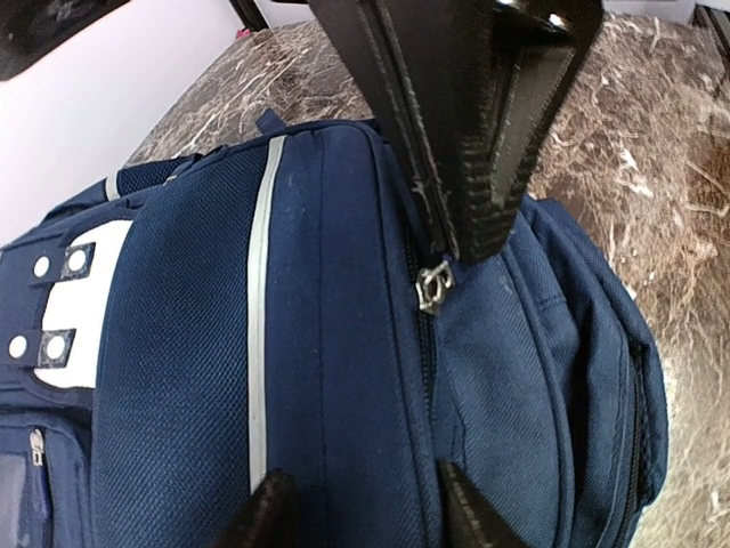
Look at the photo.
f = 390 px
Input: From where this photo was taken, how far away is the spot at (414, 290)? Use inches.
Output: 3.9 in.
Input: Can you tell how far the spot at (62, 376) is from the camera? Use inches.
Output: Around 6.3 in.
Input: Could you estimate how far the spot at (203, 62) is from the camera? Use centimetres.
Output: About 58.2 cm.
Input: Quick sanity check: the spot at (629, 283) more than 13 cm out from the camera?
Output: yes
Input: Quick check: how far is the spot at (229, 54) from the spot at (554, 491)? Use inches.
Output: Around 26.8 in, point to point.
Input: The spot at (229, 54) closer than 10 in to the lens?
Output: no
